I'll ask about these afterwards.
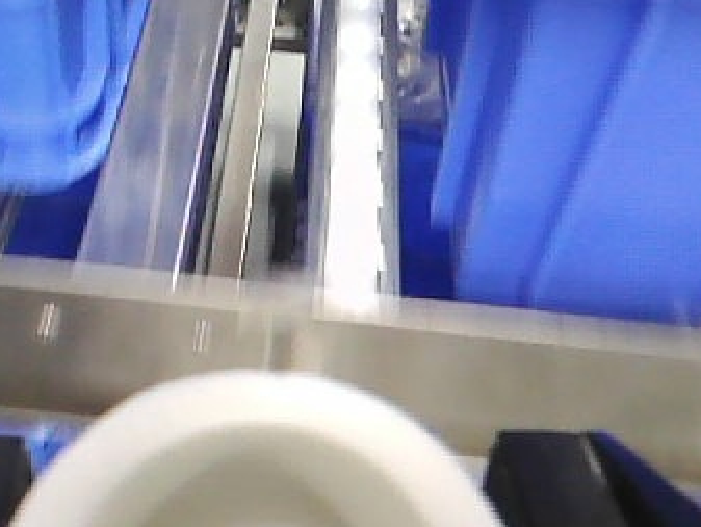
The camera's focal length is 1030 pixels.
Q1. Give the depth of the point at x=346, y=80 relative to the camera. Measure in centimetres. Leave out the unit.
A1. 47.9

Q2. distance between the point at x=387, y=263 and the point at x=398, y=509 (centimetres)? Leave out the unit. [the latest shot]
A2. 30.1

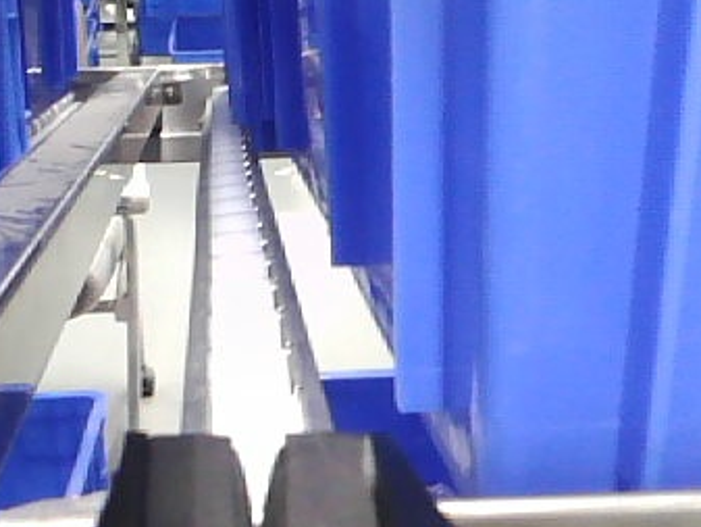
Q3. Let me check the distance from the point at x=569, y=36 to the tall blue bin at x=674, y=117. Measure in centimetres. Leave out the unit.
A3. 2.2

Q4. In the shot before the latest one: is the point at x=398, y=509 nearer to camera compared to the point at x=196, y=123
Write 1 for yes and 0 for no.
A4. 1

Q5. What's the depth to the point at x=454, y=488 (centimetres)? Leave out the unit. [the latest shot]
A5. 21.3

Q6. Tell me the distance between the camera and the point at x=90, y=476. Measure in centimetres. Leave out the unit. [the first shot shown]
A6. 9.4

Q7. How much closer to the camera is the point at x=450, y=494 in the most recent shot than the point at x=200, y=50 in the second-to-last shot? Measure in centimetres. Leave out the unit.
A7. 24.8

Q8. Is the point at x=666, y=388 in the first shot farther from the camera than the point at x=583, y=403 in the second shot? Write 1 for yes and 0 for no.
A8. 1

